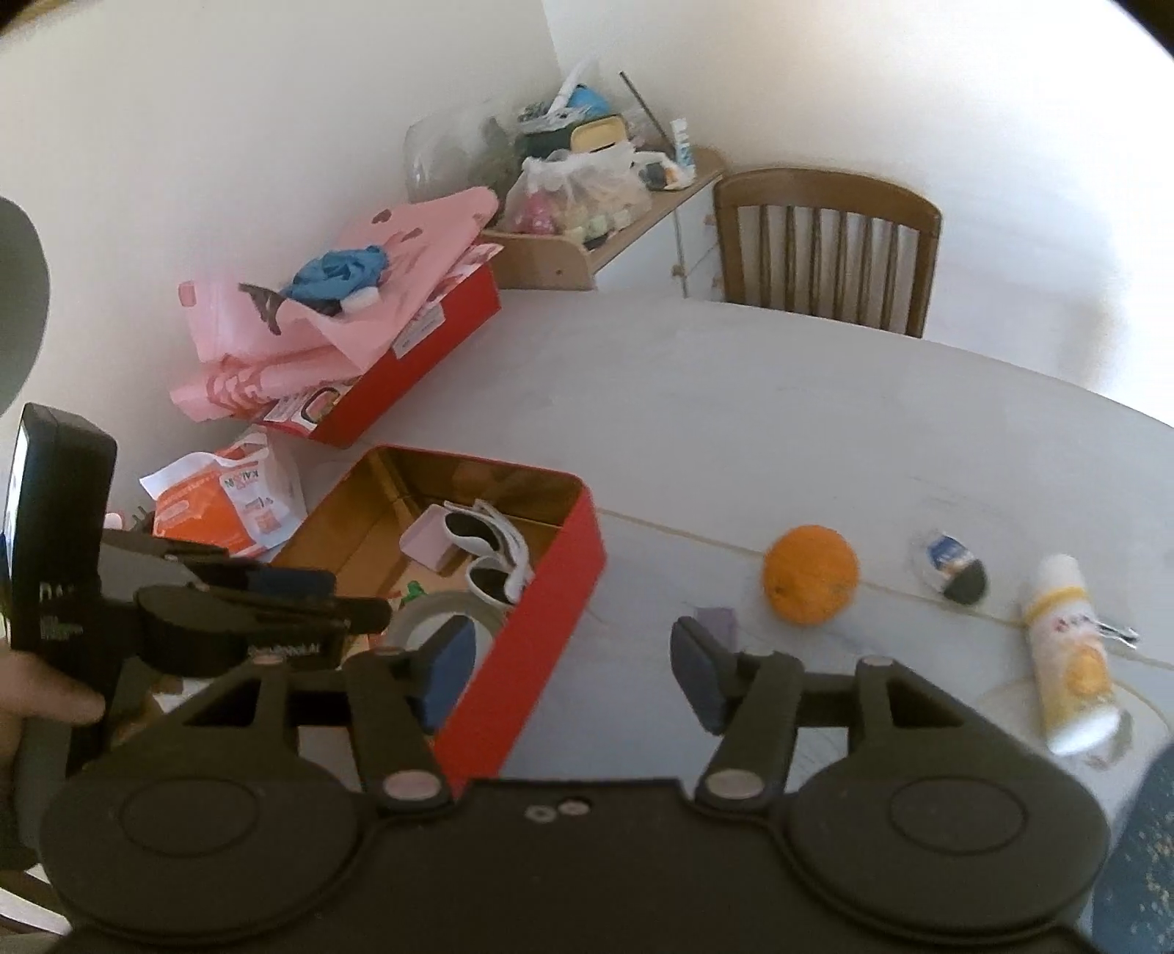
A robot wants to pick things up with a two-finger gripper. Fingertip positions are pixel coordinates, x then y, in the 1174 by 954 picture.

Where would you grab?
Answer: [[897, 590], [996, 556]]

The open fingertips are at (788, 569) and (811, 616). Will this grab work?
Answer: No

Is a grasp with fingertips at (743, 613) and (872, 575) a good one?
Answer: Yes

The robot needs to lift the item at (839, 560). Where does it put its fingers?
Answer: [[743, 575], [870, 602]]

